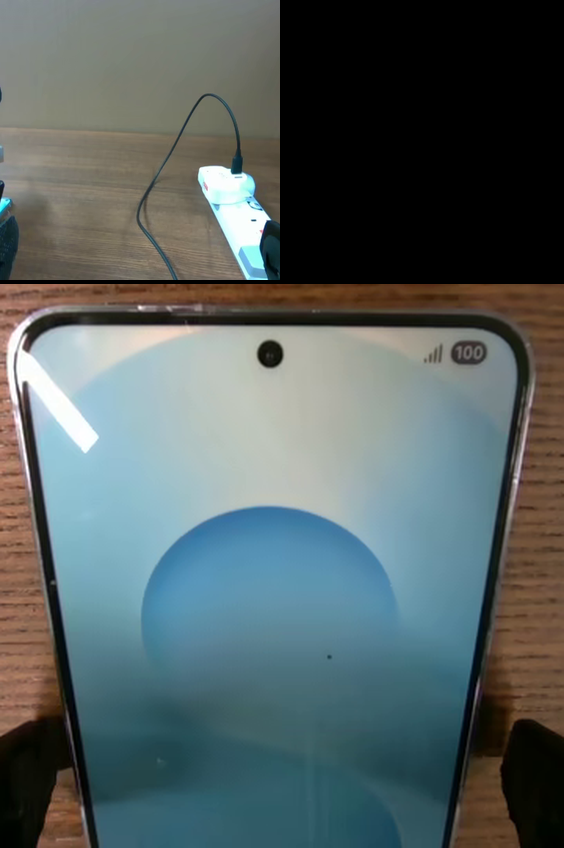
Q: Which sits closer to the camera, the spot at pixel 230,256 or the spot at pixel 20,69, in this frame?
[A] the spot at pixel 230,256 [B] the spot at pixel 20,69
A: [A] the spot at pixel 230,256
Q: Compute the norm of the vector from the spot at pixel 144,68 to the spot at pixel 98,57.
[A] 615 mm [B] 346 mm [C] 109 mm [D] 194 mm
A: [C] 109 mm
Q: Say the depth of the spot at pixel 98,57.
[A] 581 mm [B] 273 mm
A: [A] 581 mm
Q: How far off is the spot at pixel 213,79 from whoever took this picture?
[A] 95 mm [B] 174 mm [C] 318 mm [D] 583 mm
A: [D] 583 mm
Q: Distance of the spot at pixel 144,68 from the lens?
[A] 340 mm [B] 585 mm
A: [B] 585 mm
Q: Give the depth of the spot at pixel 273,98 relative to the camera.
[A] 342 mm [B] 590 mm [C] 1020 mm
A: [B] 590 mm
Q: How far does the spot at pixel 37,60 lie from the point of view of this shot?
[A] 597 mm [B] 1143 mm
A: [A] 597 mm
